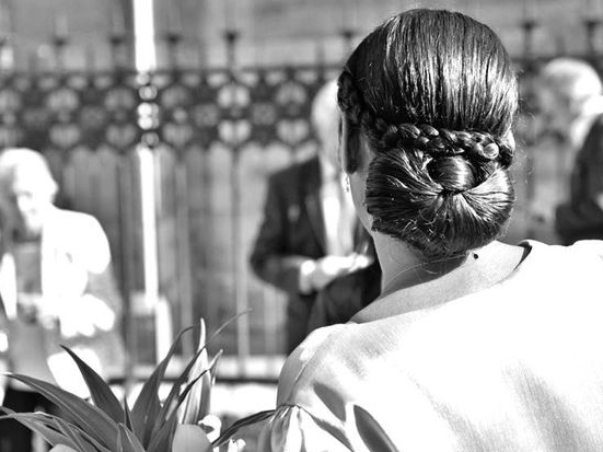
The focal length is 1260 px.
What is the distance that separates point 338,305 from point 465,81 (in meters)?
1.38

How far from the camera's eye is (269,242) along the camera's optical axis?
4966 mm

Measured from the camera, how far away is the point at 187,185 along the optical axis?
896 cm

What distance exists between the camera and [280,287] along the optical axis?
15.7 ft

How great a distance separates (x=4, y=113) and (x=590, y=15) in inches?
120

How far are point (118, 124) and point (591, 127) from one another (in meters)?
2.36

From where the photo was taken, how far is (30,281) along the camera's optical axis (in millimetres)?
4729

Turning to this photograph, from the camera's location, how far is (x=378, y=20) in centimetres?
930

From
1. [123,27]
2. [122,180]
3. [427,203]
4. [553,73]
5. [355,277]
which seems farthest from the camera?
[123,27]

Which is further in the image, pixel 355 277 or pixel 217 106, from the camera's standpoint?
pixel 217 106

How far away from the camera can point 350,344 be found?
1.42 meters

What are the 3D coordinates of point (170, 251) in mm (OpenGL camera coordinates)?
(-911, -175, -8763)

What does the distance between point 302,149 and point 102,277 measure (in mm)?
3933

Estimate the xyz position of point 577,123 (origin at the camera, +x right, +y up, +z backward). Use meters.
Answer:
(1.26, 0.47, -5.76)

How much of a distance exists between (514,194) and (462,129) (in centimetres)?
13

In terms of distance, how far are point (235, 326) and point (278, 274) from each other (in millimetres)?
3429

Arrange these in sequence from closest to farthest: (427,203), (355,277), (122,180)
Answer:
1. (427,203)
2. (355,277)
3. (122,180)

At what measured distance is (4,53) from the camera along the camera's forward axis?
774 cm

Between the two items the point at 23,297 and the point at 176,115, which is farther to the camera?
the point at 176,115

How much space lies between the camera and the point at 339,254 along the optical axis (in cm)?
485

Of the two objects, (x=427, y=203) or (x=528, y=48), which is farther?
(x=528, y=48)

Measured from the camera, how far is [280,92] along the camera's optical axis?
20.9 feet

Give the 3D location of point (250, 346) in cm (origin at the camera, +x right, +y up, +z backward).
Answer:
(-35, -83, -869)
